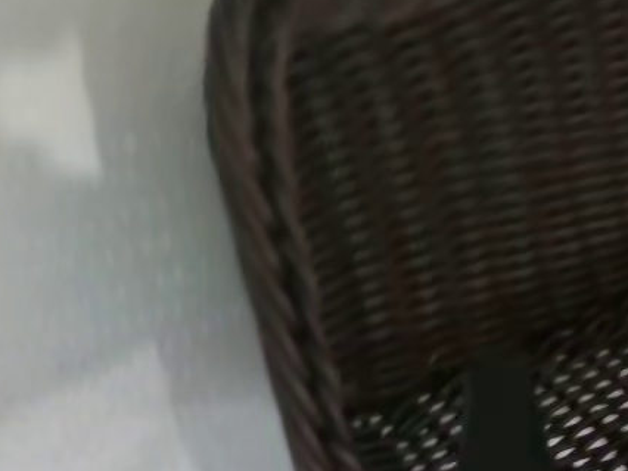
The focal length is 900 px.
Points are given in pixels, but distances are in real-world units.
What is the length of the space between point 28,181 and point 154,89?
4.7 cm

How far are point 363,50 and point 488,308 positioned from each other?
10.4 centimetres

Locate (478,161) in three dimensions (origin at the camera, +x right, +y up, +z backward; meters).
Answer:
(0.058, 0.026, -0.315)

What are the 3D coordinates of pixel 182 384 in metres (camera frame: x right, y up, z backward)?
(-0.043, -0.049, -0.300)

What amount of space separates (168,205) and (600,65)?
0.543 ft

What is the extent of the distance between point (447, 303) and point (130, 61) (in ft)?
0.443

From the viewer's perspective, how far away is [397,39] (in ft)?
0.969

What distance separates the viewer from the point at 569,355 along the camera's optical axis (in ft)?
1.083

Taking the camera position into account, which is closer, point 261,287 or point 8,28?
point 261,287

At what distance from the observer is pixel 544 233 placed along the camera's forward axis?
33.0 centimetres

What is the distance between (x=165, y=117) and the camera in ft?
0.937

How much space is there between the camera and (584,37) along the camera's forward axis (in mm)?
324

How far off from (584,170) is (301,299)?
0.559 feet

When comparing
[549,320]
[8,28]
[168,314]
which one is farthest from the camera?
[549,320]

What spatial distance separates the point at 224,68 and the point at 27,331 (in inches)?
5.11

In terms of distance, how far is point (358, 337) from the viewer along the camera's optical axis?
0.306m

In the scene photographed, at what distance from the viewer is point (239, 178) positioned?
19.7 centimetres

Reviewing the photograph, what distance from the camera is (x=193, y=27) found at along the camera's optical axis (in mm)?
285

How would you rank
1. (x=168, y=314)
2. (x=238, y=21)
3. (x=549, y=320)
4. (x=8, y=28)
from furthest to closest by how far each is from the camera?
(x=549, y=320), (x=168, y=314), (x=8, y=28), (x=238, y=21)

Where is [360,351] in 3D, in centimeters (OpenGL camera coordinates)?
(1.6, -3.9, -30.7)

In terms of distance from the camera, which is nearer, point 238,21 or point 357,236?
point 238,21

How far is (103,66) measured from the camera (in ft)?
0.906
